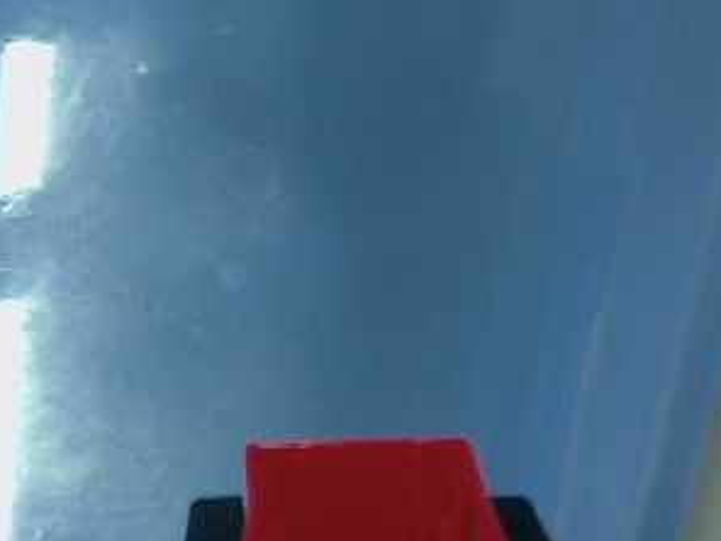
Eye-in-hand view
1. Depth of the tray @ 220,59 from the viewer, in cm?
28.9 centimeters.
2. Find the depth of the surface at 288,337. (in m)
0.314 meters.
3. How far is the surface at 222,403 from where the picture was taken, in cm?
31.7 centimeters.
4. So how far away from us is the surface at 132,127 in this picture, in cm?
29.1 centimeters.
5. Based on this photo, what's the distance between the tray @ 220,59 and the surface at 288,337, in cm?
7.9 centimeters.
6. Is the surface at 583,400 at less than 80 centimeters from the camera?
Yes.
